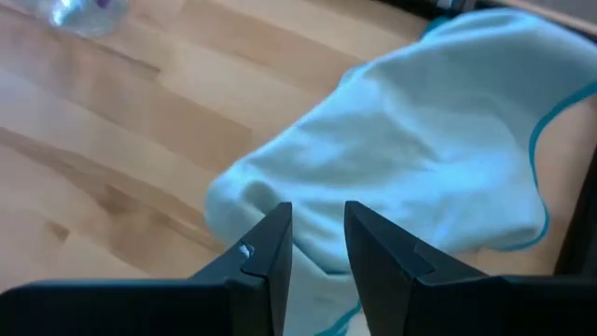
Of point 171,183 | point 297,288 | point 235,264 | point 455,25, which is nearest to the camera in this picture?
point 235,264

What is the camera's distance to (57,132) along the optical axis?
249mm

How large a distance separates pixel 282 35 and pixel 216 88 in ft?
0.225

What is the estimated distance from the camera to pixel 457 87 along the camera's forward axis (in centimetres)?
20.6

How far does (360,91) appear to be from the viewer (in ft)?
0.688

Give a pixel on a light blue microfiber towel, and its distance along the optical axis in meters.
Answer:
[410, 140], 0.202 meters

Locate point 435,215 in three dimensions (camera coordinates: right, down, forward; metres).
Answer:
(0.083, 0.029, 0.183)

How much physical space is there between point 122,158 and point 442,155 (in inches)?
9.39

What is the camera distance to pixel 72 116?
0.823 ft

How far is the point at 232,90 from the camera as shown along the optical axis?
0.801ft

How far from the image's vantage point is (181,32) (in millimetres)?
257

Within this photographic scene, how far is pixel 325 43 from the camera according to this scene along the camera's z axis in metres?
0.245

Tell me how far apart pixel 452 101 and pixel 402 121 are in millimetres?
40

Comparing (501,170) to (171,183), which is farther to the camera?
(171,183)

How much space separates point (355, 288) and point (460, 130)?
0.126 meters

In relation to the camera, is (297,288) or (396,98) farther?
(396,98)

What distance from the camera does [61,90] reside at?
0.256 m

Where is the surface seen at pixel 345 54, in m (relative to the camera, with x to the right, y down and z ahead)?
(0.038, -0.089, 0.242)
